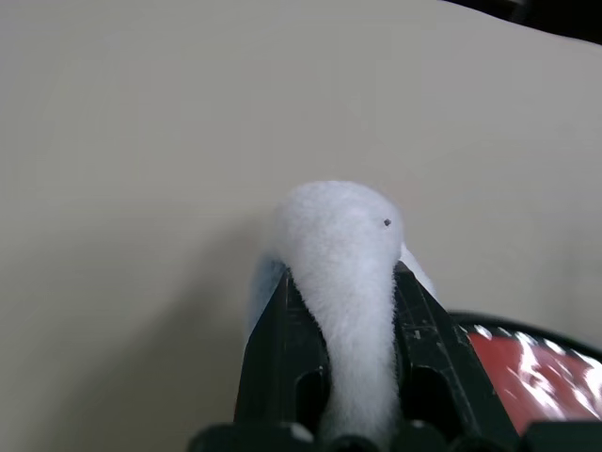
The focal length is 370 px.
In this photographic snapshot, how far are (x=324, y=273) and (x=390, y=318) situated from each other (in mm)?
14

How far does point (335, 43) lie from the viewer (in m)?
0.296

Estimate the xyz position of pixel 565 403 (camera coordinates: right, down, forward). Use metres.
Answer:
(0.100, 0.067, 0.138)

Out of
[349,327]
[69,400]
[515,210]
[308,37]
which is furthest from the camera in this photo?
[308,37]

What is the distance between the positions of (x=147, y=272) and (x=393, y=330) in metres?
0.116

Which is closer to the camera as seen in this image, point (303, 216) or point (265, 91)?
point (303, 216)

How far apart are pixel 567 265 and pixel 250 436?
0.200 metres

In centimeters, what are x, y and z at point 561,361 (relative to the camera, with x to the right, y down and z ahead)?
(10.5, 5.4, 14.8)

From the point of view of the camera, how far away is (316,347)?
0.200 feet

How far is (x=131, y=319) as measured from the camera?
13.7cm

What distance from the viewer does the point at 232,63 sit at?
25.7 cm

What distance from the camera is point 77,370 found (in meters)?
0.124

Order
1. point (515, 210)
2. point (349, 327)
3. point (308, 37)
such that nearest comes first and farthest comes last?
point (349, 327)
point (515, 210)
point (308, 37)

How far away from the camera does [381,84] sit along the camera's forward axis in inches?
10.58

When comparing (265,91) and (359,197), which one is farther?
(265,91)

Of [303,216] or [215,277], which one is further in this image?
[215,277]

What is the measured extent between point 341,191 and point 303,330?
0.113 ft

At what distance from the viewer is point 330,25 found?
0.313 metres

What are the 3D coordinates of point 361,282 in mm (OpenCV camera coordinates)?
(11, 10, 67)

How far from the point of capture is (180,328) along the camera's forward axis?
0.450 ft

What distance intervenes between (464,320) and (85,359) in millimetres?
145

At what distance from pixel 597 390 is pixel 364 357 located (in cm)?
14.1

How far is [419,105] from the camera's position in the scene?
0.259 metres
